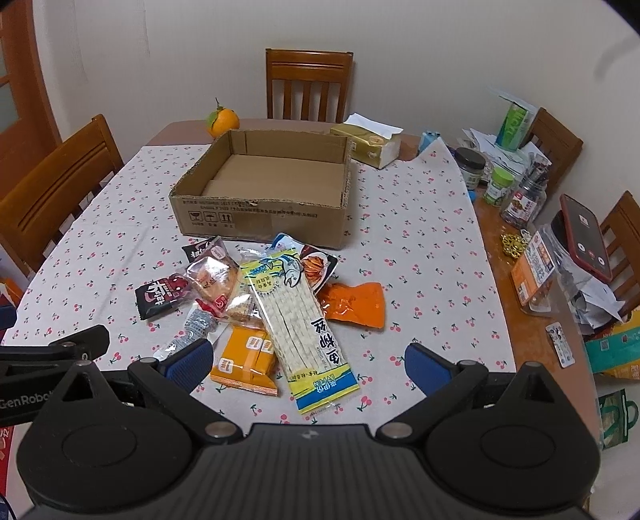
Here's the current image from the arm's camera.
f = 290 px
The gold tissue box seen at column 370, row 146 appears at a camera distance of 0.566m.
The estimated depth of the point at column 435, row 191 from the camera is 0.563m.
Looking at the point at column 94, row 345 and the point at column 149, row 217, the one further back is the point at column 149, row 217.
